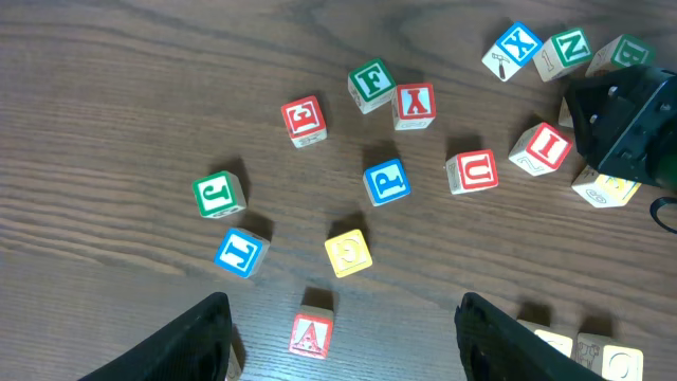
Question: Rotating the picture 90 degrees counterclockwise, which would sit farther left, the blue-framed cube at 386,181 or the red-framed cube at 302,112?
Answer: The red-framed cube

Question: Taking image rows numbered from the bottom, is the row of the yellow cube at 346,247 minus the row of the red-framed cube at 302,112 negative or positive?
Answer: Negative

